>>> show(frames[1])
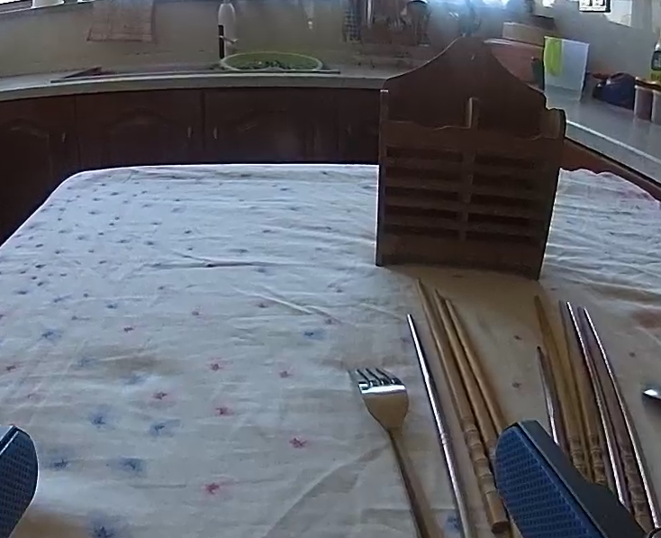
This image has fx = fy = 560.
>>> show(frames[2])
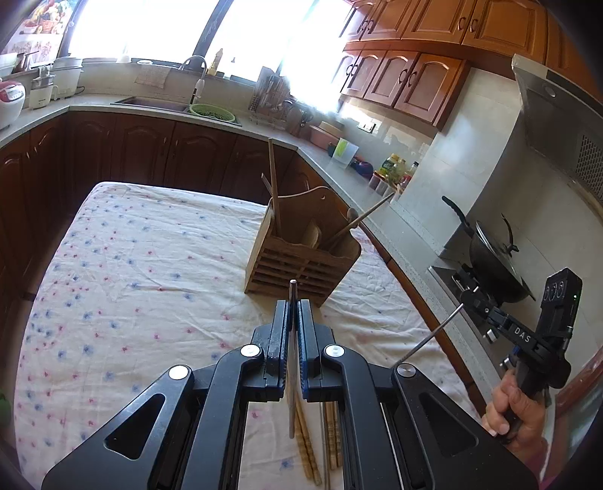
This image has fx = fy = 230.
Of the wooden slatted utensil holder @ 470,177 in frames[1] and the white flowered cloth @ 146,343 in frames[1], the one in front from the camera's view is the white flowered cloth.
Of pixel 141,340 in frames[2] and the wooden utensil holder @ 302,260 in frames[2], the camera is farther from the wooden utensil holder @ 302,260 in frames[2].
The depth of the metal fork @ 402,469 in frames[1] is 24 centimetres.
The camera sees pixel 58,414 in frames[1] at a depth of 25 centimetres.
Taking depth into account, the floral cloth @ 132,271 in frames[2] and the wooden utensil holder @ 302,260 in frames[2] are 26 centimetres apart.
